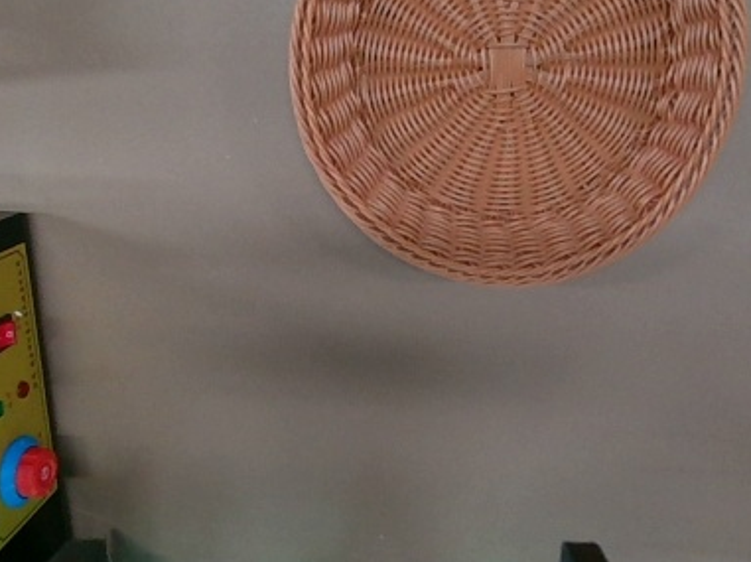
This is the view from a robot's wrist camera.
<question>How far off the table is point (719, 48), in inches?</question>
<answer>2.1</answer>
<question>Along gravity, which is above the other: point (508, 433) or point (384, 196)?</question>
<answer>point (384, 196)</answer>
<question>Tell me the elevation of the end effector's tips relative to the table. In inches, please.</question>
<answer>17.4</answer>
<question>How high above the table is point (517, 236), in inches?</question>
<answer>1.0</answer>
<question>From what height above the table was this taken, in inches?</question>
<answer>22.7</answer>
